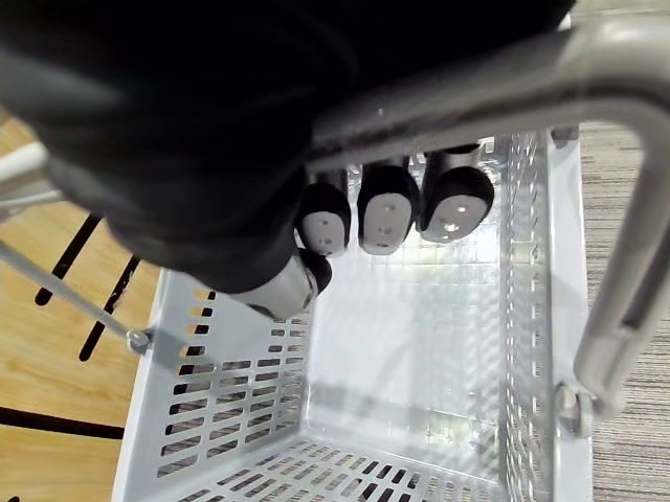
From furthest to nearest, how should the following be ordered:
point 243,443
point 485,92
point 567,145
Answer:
point 243,443
point 567,145
point 485,92

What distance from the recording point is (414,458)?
1.058ft

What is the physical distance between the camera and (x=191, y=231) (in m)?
0.06

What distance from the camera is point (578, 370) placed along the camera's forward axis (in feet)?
0.28

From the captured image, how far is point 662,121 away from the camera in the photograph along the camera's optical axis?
0.138 ft

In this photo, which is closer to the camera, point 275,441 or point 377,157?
point 377,157

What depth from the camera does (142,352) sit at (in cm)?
23.1

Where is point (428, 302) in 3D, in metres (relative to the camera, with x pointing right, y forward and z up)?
(0.114, 0.352, -0.044)

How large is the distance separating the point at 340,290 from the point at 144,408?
0.23 metres

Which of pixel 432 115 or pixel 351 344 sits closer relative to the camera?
pixel 432 115

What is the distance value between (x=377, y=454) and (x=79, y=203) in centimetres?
35.8

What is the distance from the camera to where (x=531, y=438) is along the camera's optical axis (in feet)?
0.58

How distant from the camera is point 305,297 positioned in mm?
109

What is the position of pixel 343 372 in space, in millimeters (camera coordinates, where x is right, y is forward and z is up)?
(20, 369, -128)

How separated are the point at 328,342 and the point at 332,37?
358mm

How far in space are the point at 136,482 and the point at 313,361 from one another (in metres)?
0.20

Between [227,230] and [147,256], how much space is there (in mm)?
21

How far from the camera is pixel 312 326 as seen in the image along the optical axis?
0.39 meters

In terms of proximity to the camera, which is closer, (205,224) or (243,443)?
(205,224)

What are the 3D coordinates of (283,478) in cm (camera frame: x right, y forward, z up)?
(-3.8, 27.7, -18.9)

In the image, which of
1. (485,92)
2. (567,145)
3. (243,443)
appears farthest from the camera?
(243,443)

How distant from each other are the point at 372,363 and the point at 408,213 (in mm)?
293

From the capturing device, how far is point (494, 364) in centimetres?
31.6
